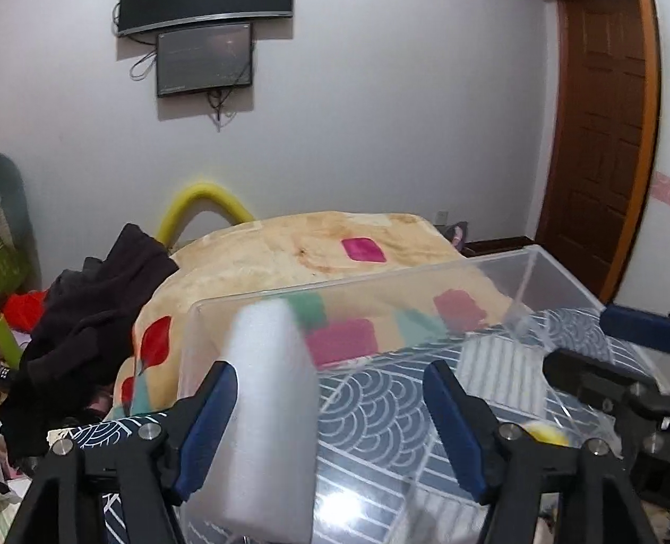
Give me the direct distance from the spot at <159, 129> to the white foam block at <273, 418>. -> The distance of the spot at <159, 129> from the white foam block at <273, 418> is about 139.6 cm.
